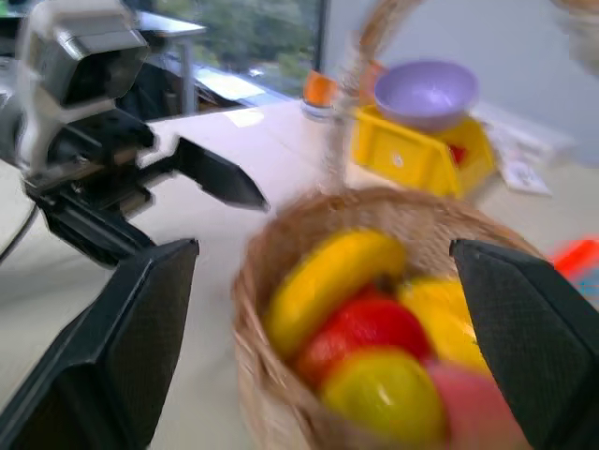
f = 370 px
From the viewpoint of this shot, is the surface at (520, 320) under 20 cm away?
yep
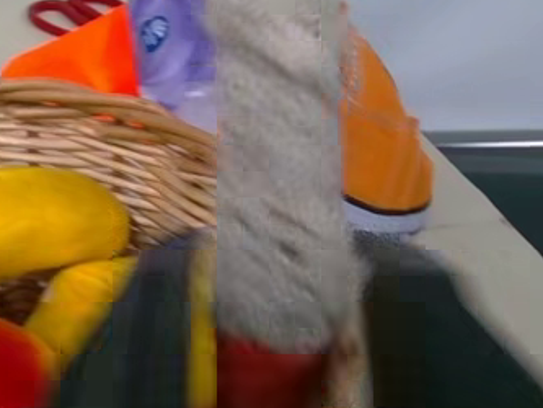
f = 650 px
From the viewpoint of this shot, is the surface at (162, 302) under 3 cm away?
nope
